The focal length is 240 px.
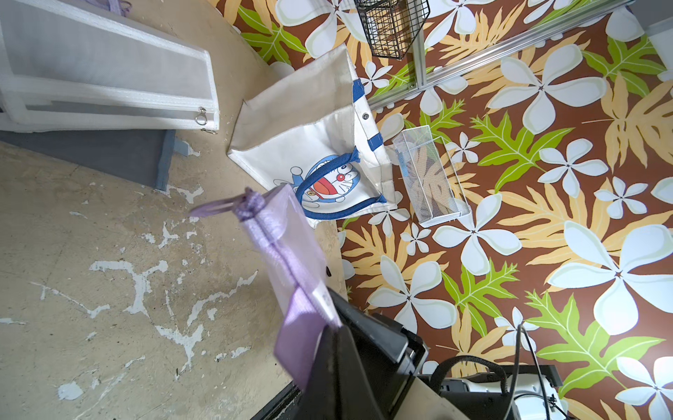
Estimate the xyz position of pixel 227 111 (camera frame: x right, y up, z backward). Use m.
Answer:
(-0.203, 0.169, -0.443)

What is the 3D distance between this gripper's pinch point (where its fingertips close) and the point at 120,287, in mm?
265

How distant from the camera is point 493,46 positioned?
74.0 cm

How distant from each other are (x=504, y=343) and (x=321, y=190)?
634mm

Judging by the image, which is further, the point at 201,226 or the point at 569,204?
the point at 569,204

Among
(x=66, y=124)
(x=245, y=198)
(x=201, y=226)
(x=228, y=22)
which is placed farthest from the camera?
(x=228, y=22)

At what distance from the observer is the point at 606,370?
0.552 meters

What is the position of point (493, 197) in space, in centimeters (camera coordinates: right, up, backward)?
(46.9, 2.9, -69.9)

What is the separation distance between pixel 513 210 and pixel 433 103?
41.2cm

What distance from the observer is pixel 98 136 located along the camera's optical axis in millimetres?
251

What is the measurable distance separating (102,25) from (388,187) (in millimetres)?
521

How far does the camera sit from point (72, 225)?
218 millimetres

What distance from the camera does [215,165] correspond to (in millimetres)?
389

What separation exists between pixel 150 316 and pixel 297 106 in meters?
0.357

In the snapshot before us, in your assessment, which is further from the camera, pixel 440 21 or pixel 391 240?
pixel 391 240

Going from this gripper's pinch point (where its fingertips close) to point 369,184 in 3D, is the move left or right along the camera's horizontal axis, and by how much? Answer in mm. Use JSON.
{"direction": "right", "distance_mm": 73}

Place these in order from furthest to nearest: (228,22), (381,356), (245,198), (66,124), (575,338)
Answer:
(575,338)
(228,22)
(66,124)
(381,356)
(245,198)

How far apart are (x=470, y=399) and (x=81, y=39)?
46.7cm

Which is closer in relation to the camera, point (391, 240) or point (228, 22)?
point (228, 22)

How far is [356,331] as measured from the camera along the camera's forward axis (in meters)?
0.188

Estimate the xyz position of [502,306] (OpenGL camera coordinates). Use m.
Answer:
(0.463, -0.258, -0.652)

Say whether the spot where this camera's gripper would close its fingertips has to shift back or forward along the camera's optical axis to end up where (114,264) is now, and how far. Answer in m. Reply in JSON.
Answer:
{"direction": "forward", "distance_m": 0.145}

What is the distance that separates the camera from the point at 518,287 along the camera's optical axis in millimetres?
642

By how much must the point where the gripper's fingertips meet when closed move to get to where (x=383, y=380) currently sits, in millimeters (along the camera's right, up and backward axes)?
(37, -72, -81)

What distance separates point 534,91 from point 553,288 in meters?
0.530

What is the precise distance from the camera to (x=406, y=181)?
28.92 inches

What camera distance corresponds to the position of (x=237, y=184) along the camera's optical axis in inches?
16.70
